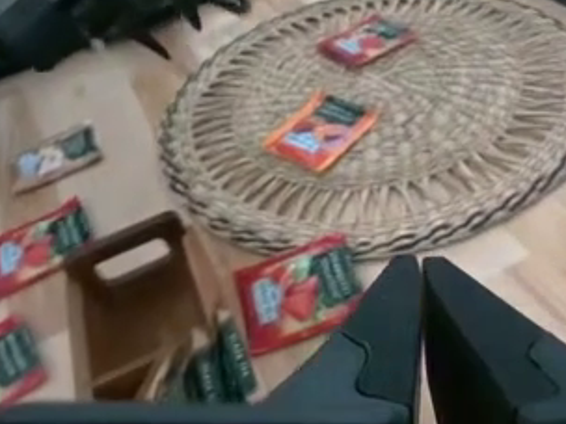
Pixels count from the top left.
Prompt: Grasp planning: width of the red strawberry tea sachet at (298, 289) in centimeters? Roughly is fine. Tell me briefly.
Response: Close to 7 cm.

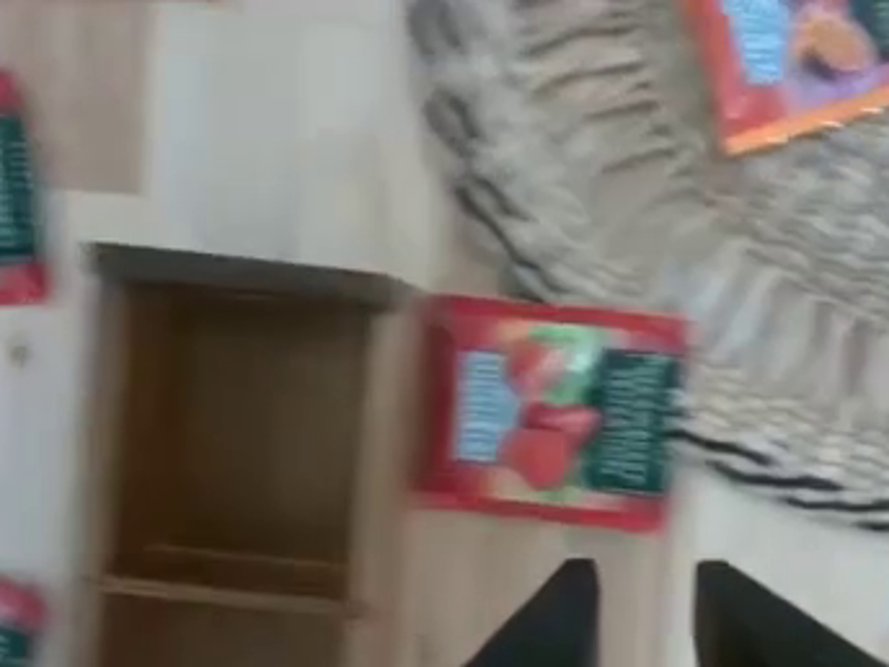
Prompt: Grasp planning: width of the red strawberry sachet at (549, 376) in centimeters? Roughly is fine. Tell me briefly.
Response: Close to 7 cm.

